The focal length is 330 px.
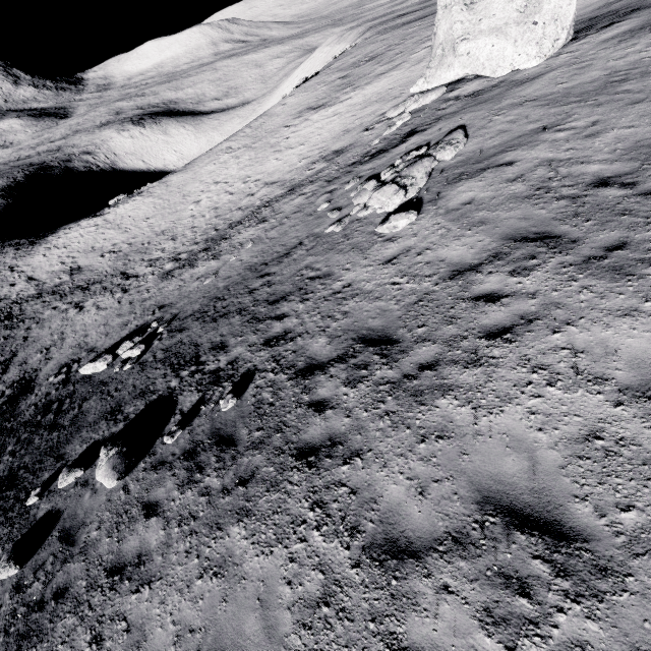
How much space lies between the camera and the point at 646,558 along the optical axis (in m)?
3.35

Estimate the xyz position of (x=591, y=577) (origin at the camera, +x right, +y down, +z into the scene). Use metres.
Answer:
(2.79, 2.65, 3.42)

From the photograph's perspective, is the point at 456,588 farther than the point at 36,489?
No

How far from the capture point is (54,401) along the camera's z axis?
1481 cm

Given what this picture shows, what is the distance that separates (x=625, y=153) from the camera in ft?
26.4

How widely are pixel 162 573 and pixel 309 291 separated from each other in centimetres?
763

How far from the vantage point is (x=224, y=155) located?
39.0 metres

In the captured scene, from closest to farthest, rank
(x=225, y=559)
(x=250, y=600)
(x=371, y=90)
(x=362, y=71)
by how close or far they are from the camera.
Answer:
(x=250, y=600), (x=225, y=559), (x=371, y=90), (x=362, y=71)

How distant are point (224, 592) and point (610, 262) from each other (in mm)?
8545

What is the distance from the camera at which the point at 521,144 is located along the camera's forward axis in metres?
10.4

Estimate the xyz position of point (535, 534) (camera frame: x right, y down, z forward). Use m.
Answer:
(2.48, 2.47, 3.85)

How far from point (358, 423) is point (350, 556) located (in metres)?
2.08

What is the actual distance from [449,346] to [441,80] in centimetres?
1746

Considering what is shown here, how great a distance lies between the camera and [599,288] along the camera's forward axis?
566 cm

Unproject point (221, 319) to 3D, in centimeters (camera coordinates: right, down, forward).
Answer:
(-402, -22, 1255)

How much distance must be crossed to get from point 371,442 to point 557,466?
262 centimetres

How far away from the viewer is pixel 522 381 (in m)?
5.17

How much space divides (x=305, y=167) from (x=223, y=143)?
24.9 m

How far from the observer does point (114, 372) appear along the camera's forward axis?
46.1ft

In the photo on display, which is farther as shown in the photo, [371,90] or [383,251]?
[371,90]

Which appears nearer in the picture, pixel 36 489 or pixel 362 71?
pixel 36 489

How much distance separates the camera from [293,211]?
61.7 ft

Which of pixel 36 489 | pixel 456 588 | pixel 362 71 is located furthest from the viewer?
pixel 362 71
